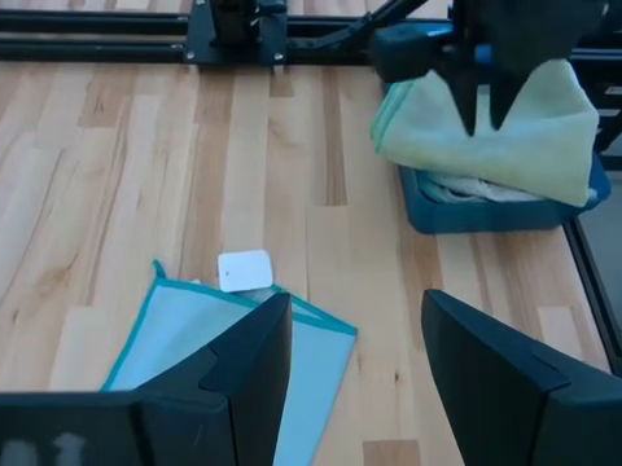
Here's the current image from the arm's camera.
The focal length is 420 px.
### If the soft pale green microfiber towel at pixel [529, 157] gets towed away from the middle of the image, which side goes first, right or left? Return JSON.
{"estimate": "right"}

### Would the test x > width / 2 evaluate to true for the teal-edged cloth at pixel [189, 311]? Return JSON.
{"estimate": "no"}

### Sliding the soft pale green microfiber towel at pixel [529, 157] straight sideways out of the frame, which way is the longer trip, right or left? Return JSON.
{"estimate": "left"}

